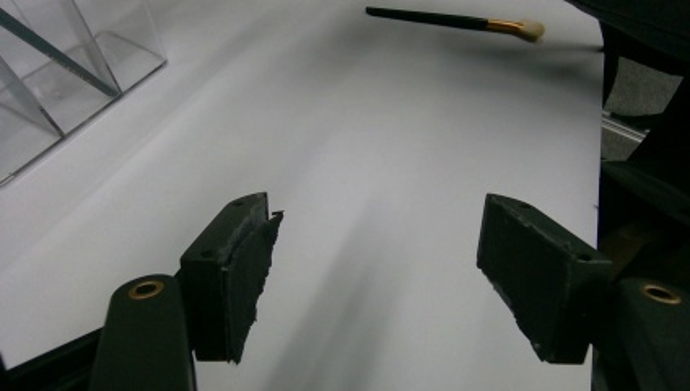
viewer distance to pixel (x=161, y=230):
17.8cm
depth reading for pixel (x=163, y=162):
19.9cm
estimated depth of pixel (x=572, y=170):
23.8cm
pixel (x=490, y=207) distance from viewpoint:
9.6cm
